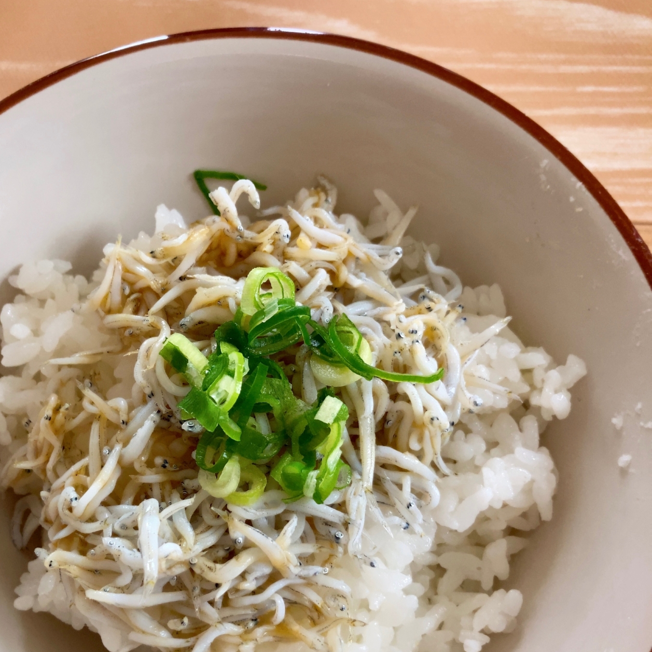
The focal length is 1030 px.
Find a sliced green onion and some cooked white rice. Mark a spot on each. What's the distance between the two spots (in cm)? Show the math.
Sliced green onion: at (358, 361), depth: about 18.3 cm
Cooked white rice: at (273, 563), depth: about 18.2 cm
Difference in the image plane: about 3.9 cm
Depth difference = 18.3 - 18.2 = 0.1 cm
Distance = sqrt(difference in the image plane^2 + depth difference^2) = sqrt(3.9^2 + 0.1^2) = 3.9 cm
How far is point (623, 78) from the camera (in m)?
0.249
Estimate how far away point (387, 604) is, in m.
0.195
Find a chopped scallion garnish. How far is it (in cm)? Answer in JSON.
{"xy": [219, 178], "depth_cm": 22.4}
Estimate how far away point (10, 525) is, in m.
0.214
